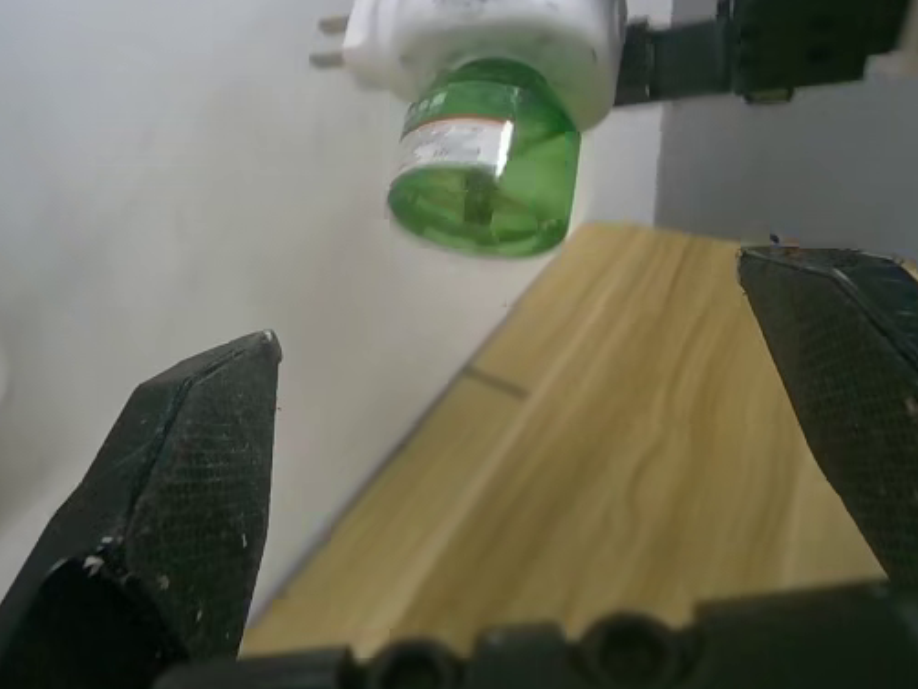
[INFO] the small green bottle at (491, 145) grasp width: 35 millimeters.
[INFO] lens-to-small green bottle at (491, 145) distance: 134 millimeters.
